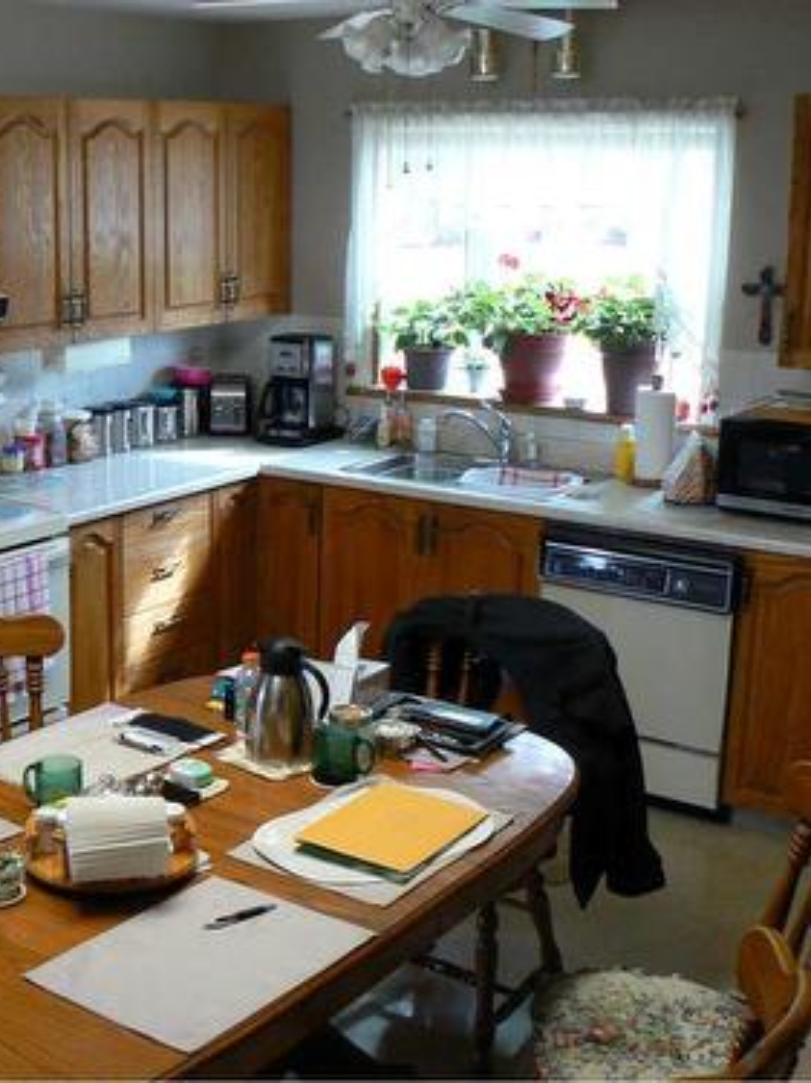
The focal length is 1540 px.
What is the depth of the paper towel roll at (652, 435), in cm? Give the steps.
Opposite edges: (655, 388), (652, 484)
True size ≈ 30.5 cm
Size in pixels = √((655 − 652)² + (484 − 388)²) = 96 px
Distance from the camera = focal length × true size / size in pixels = 1540 × 30.5 / 96 = 489.3 cm
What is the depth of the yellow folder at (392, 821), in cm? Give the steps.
Opposite edges: (297, 839), (488, 813)
True size ≈ 33.3 cm
Size in pixels = √((488 − 297)² + (839 − 813)²) = 193 px
Distance from the camera = focal length × true size / size in pixels = 1540 × 33.3 / 193 = 265.7 cm
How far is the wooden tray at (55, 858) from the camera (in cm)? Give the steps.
Opposite edges: (25, 852), (203, 857)
True size ≈ 28.8 cm
Size in pixels = √((203 − 25)² + (857 − 852)²) = 178 px
Distance from the camera = focal length × true size / size in pixels = 1540 × 28.8 / 178 = 249.2 cm
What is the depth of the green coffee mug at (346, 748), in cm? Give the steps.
Opposite edges: (331, 717), (332, 786)
True size ≈ 13.0 cm
Size in pixels = √((332 − 331)² + (786 − 717)²) = 69 px
Distance from the camera = focal length × true size / size in pixels = 1540 × 13.0 / 69 = 290.1 cm
